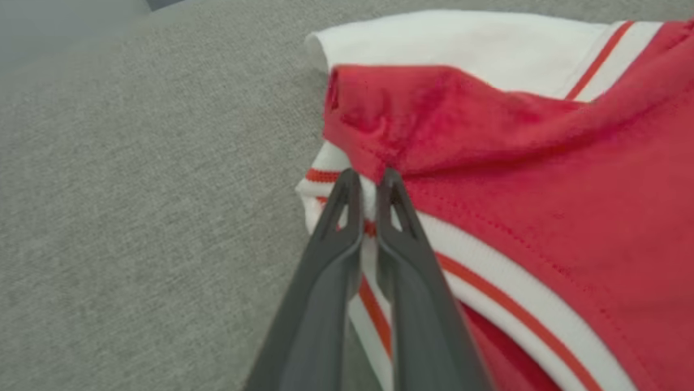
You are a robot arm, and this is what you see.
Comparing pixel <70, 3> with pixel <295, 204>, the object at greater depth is pixel <70, 3>.
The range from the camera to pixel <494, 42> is 16 centimetres.
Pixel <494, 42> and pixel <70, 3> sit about 49 centimetres from each other.
